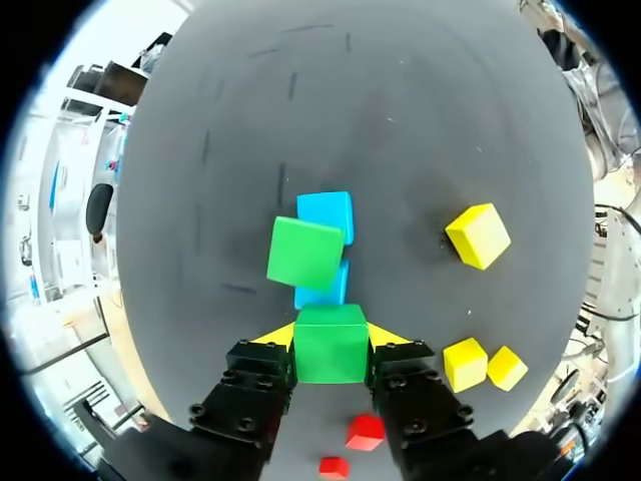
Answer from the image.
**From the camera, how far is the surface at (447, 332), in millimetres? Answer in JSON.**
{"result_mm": 143}

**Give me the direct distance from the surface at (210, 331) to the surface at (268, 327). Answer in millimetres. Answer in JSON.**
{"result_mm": 72}

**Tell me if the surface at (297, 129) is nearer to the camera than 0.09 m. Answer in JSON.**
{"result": false}

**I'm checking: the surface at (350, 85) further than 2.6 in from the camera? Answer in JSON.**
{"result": true}

